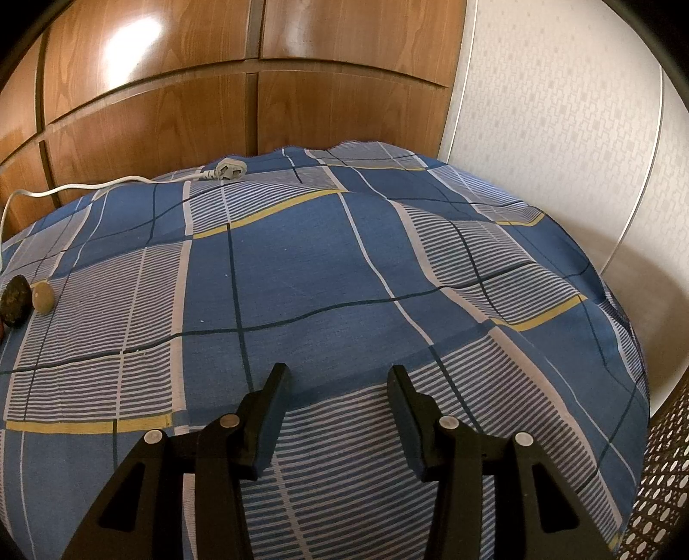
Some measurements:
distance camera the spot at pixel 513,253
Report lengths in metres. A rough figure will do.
around 0.18 metres

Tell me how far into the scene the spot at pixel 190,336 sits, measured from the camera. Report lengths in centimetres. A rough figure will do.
around 12 centimetres

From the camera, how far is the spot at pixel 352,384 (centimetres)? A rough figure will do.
around 12 centimetres

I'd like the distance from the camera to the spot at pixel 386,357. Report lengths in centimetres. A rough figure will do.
around 13 centimetres

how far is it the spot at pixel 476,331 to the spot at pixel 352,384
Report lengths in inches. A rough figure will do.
around 3 inches

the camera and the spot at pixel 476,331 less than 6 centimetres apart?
no

